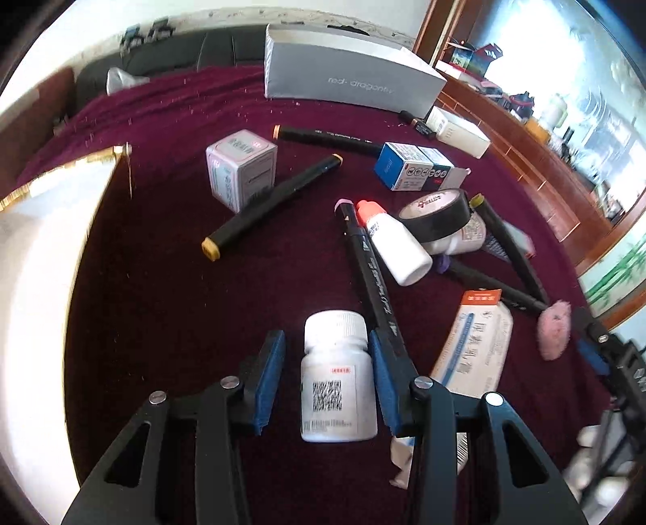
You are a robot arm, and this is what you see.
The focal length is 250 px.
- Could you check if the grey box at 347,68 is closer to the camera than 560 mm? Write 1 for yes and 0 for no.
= 1
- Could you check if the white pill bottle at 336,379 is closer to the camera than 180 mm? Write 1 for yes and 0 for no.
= 1
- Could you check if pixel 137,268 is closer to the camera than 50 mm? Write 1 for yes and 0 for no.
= 0
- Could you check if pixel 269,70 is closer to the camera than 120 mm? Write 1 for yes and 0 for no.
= 0
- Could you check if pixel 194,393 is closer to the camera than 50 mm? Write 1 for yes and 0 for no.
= 0
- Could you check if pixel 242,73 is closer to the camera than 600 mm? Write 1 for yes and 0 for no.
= 1
